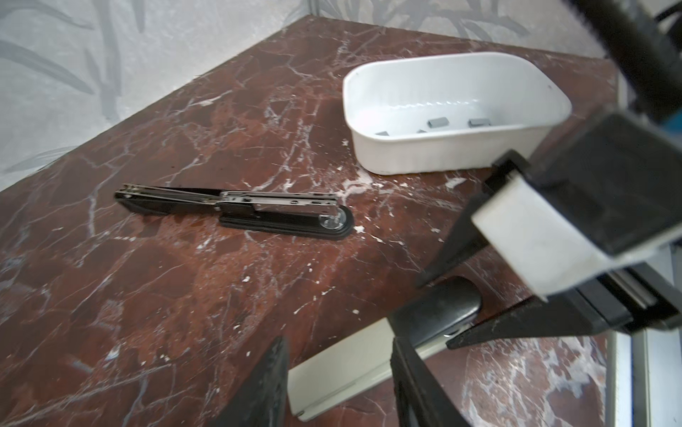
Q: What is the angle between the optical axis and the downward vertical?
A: 37°
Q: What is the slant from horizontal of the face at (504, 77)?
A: 71°
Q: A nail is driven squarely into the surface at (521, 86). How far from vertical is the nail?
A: 75°
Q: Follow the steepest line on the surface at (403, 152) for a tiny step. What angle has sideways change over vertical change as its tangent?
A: 8°
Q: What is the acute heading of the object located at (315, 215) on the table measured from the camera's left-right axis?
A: 9°
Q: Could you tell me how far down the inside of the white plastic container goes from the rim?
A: 0.062 m
